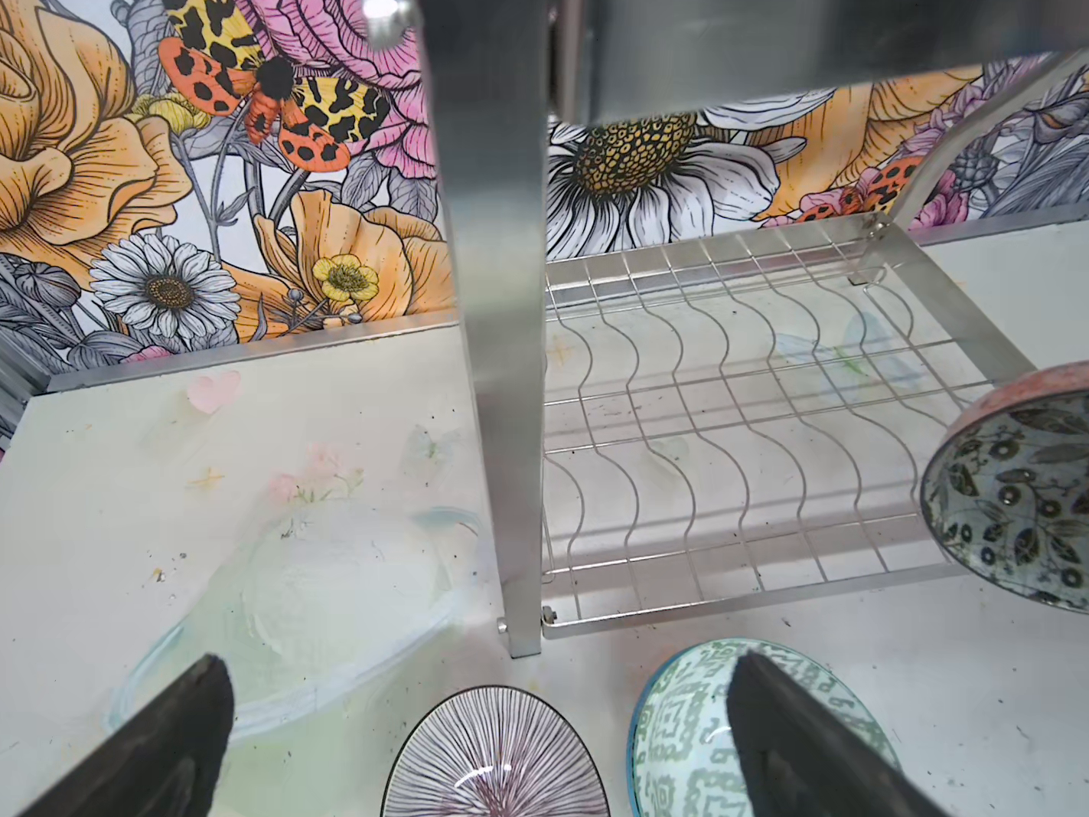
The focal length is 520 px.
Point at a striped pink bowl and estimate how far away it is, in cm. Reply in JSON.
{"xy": [493, 788], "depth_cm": 29.5}
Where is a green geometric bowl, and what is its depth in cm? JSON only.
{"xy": [689, 772], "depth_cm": 28.5}
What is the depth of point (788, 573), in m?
0.36
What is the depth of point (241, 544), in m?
0.41
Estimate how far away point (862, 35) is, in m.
0.08
